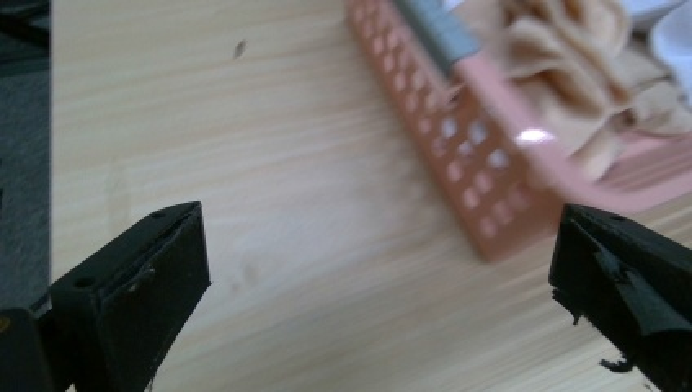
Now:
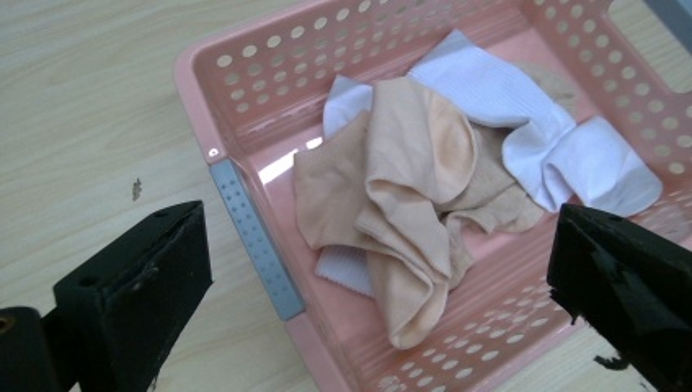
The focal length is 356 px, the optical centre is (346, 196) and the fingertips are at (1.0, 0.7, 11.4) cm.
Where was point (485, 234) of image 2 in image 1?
[634, 128]
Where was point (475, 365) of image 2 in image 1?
out of view
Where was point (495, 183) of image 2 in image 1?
[644, 69]
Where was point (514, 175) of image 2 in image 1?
[668, 64]
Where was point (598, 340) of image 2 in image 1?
out of view
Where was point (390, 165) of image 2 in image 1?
out of view
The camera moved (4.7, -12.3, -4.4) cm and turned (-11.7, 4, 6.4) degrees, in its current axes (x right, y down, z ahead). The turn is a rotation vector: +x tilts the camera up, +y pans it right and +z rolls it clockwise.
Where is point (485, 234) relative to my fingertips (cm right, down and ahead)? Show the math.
In image 1: (634, 128)
Lens distortion: small
Corrected for the turn = (634, 128) rotated by (11.7, -4, -6.4) degrees = (600, 23)
Parallax in y = 23 - 234 = -211 px
Pixels from centre = 23 - 196 = -173 px
Depth = (focal length × move down - pixels from centre × move ahead) / parallax = (356 × (-12.3) - (-173) × (-4.4)) / (-211) = (-4378.8 - 761.2) / (-211) = -5140 / (-211) = 24.4 cm
Right of the camera = (x - centre x) × depth / focal length = (485 - 346) × 24.4 / 356 = 9.5 cm
Down from the camera = (y - centre y) × depth / focal length = (234 - 196) × 24.4 / 356 = 2.6 cm
Offset = (right, down, depth) - fingertips = (9.5, 2.6, 24.4) - (1.0, 0.7, 11.4) = (8.5, 1.9, 13.0) cm
Between the fingers? no
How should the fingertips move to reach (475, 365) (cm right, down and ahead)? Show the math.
In image 1: out of view, so can't triangulate
Depth ≈ 16.3 cm
Right of the camera = (x - centre x) × depth / focal length = (475 - 346) × 16.3 / 356 = 5.9 cm
Down from the camera = (y - centre y) × depth / focal length = (365 - 196) × 16.3 / 356 = 7.7 cm
Offset = (right, down, depth) - fingertips = (5.9, 7.7, 16.3) - (1.0, 0.7, 11.4) = (4.9, 7.0, 4.9) cm
Between the fingers? no
